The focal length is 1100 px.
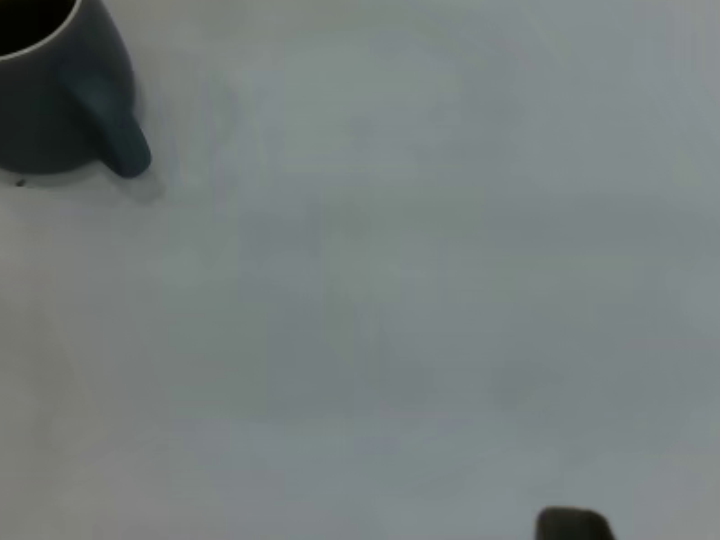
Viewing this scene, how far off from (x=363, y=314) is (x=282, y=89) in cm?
14.2

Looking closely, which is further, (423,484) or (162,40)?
(162,40)

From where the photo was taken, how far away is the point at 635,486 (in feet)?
1.564

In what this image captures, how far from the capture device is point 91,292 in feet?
1.741

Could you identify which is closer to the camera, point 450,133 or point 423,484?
point 423,484

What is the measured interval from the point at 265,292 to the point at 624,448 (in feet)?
0.595

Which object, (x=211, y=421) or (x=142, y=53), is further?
(x=142, y=53)

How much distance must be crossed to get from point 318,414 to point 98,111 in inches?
7.00

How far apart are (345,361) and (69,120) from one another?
176mm

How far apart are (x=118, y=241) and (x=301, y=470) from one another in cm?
15.1

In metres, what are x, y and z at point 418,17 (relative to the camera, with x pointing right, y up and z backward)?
(0.032, 0.141, -0.614)

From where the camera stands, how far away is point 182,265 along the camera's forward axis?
0.537m

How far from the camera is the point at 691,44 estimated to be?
0.602 meters

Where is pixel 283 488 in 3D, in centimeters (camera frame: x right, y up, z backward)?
(-3.3, -9.5, -47.9)

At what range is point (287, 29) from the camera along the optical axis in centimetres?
61.1

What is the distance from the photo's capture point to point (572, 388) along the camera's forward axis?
500 mm

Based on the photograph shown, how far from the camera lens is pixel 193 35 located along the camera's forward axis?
60.9cm

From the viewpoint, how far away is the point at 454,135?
1.882ft

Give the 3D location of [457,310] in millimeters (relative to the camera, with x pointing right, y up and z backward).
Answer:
(46, -19, -522)

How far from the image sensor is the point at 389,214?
1.802ft

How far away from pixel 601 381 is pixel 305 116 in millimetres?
207
